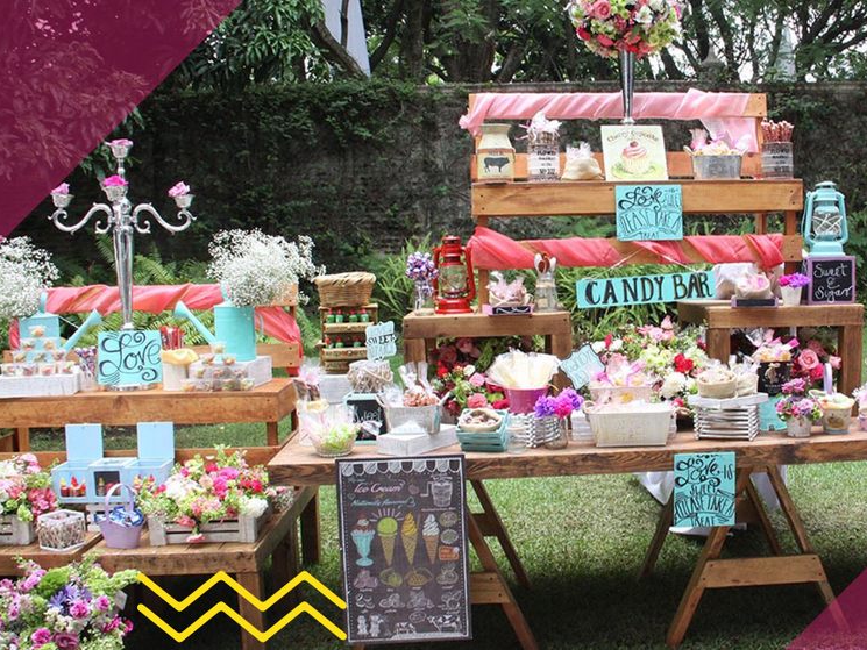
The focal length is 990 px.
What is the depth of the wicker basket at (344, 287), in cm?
398.4
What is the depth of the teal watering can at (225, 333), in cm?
377.9
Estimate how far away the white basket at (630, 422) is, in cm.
321.5
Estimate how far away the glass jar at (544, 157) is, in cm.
374.9
